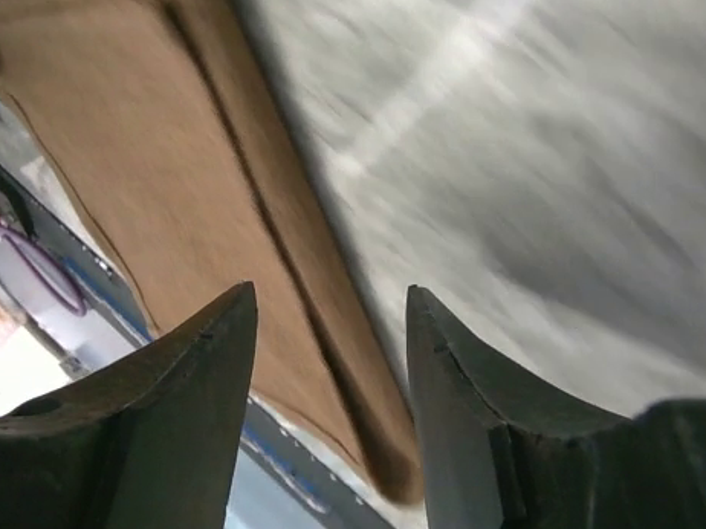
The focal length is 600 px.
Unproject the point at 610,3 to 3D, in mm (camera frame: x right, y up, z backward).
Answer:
(42, 42, -95)

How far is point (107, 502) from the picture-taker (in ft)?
0.207

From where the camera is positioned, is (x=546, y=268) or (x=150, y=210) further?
(x=150, y=210)

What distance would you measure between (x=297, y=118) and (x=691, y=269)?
0.107 metres

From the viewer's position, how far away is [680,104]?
3.86 inches

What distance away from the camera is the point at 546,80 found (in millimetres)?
111

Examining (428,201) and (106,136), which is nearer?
(428,201)

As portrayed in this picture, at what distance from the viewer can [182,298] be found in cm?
32.0

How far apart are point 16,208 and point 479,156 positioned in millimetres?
474

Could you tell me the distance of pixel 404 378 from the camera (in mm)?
227

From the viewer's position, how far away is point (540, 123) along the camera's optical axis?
0.388 ft

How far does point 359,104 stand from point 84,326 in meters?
0.609

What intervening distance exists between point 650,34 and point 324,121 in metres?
0.089

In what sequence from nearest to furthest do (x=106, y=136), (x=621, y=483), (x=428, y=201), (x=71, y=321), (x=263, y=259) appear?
1. (x=621, y=483)
2. (x=428, y=201)
3. (x=263, y=259)
4. (x=106, y=136)
5. (x=71, y=321)

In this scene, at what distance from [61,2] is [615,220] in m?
0.195

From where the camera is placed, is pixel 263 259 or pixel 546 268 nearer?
pixel 546 268

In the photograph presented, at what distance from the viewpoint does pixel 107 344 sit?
0.630 meters

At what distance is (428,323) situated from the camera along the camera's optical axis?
116 mm

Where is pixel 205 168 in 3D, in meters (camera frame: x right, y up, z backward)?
(-0.052, 0.034, -0.210)

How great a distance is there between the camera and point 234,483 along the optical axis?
2.064 feet

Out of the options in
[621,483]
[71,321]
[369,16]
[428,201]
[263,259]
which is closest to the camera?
[621,483]

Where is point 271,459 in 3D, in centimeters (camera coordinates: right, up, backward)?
(-5.9, -14.0, -44.2)

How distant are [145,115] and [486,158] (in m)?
0.138
